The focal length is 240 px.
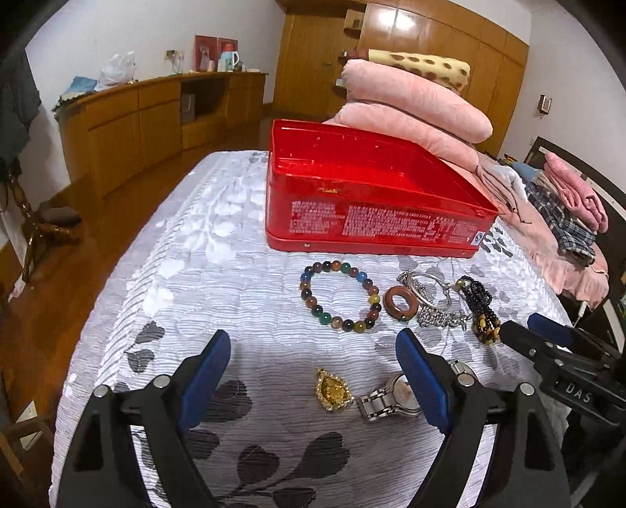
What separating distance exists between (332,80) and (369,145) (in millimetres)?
3537

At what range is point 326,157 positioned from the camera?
1.191 ft

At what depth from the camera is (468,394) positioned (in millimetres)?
61

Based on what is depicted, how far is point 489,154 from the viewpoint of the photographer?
2.354m

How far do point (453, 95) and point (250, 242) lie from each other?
100.7 cm

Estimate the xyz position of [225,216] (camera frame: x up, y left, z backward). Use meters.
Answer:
(0.049, 0.087, -0.224)

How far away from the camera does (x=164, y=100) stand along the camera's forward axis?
1.054 meters

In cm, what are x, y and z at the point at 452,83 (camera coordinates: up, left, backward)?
(76.6, -58.3, -65.4)

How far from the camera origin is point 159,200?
1041 mm

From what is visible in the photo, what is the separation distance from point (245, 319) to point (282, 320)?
0.94 inches

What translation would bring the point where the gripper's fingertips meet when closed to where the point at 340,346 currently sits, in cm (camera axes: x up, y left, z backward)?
(-1.7, -1.8, -1.7)

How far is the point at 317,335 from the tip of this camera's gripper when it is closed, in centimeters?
2.2

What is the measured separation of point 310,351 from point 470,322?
0.481 feet

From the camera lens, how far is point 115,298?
0.135 metres

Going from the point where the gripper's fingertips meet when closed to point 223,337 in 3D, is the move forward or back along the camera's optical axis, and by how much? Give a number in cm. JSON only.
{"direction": "back", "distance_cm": 2.3}

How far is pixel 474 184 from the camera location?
0.726m

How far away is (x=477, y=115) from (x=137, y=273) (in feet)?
3.689

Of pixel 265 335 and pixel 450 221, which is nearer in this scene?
pixel 265 335

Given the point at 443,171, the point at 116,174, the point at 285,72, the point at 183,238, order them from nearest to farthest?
the point at 183,238, the point at 443,171, the point at 116,174, the point at 285,72

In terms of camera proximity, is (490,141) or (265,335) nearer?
(265,335)

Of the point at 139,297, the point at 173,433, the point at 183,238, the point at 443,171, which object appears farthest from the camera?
the point at 443,171

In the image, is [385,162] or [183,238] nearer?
[183,238]

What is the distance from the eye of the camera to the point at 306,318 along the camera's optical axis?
15.8 cm

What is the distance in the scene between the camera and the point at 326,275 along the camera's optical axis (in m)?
0.189

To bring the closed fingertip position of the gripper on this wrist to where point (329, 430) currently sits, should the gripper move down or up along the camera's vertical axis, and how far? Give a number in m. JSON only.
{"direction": "down", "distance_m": 0.053}

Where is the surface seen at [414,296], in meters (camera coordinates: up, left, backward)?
(-0.024, -0.081, -0.181)

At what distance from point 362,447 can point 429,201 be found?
7.37 inches
